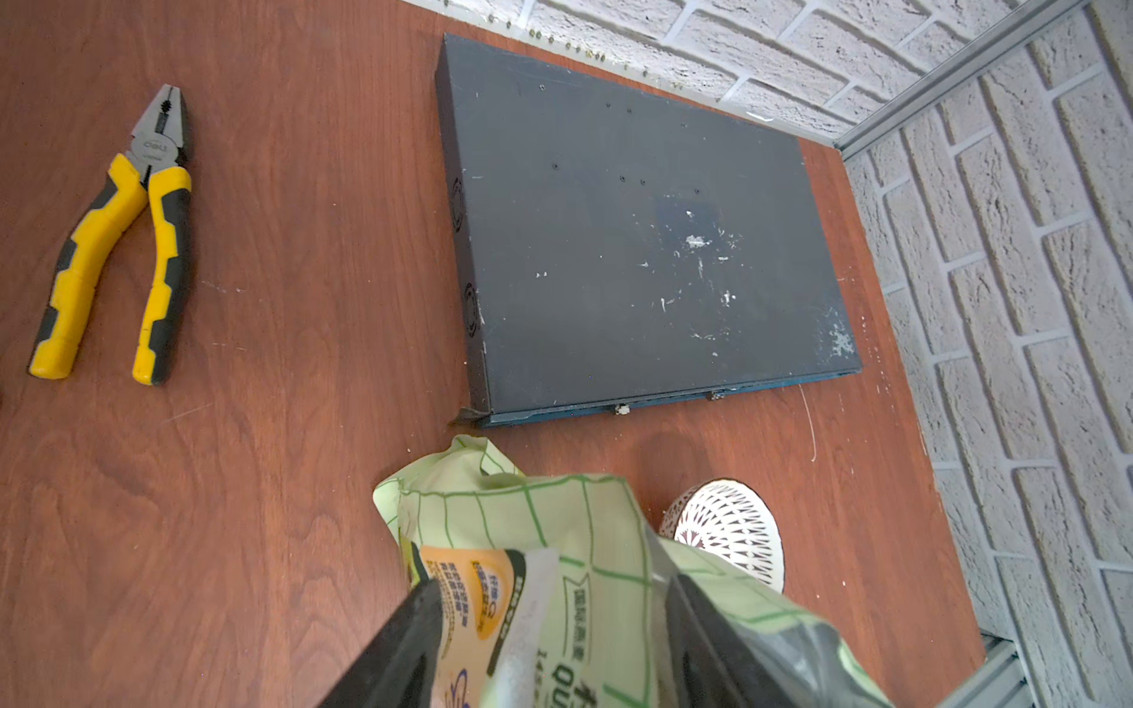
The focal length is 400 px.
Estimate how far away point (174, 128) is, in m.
0.244
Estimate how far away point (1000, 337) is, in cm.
51.9
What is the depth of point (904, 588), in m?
0.467
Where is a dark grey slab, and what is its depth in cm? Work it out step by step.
Position in the image: (643, 256)
Edge pixels: (628, 88), (668, 399)
Size in the image = sqrt((668 - 628)^2 + (399 - 88)^2) = 314 px
Physical size: about 27.9 cm
Distance = focal length * physical size / size in the image = 400 * 27.9 / 314 = 35.5 cm
